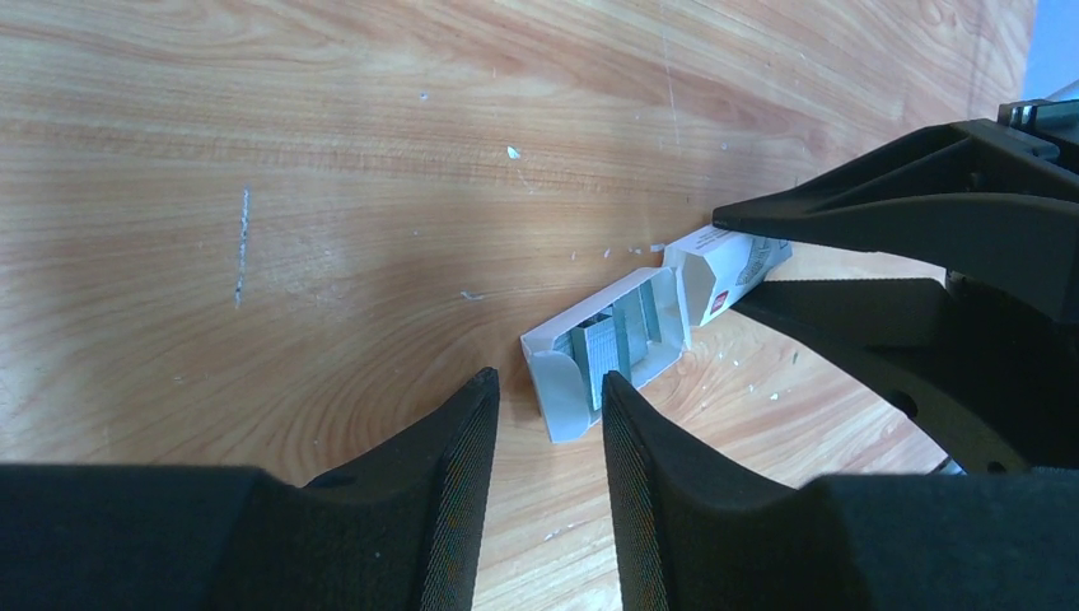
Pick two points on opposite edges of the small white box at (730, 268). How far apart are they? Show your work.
True size ~ 2.8 cm
Opposite edges: (709, 225), (744, 294)
Apparent size = sqrt((744 - 709)**2 + (294 - 225)**2) = 77 px
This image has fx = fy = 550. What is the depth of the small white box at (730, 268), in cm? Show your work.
Depth = focal length * true size / apparent size = 550 * 2.8 / 77 = 20.0 cm
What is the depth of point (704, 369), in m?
0.226
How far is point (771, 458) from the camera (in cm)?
28.0
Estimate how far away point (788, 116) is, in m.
0.243
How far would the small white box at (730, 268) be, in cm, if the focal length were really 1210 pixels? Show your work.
Depth = focal length * true size / apparent size = 1210 * 2.8 / 77 = 44.0 cm
